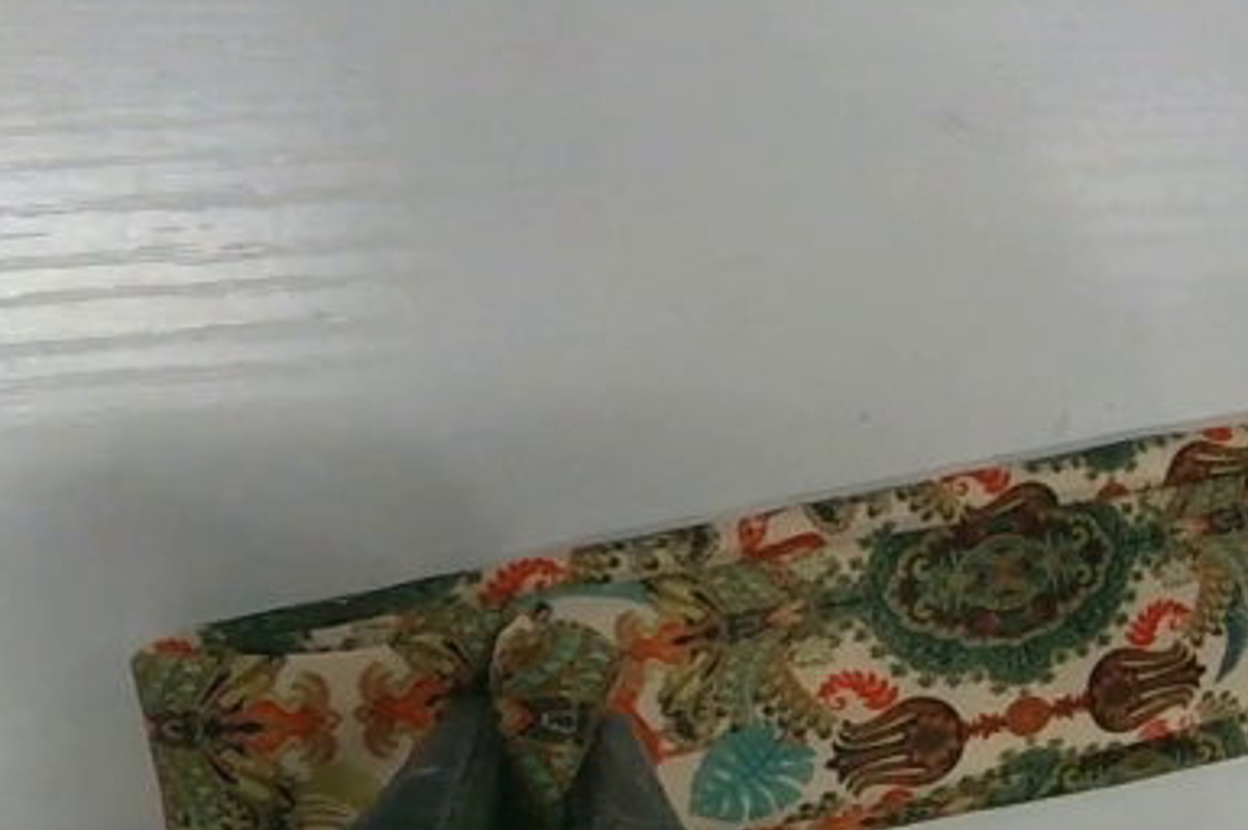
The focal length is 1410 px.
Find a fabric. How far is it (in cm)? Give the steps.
Position in the image: (1022, 630)
Opposite edges: (1033, 460), (1096, 785)
Apparent span = sqrt((1096 - 1033)**2 + (785 - 460)**2) = 331 px
Actual span ~ 4.7 cm
Distance from the camera = focal length * actual span / apparent span = 1410 * 4.7 / 331 = 20.0 cm
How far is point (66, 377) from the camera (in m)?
0.157
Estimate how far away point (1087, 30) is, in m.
0.197
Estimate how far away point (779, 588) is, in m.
0.178
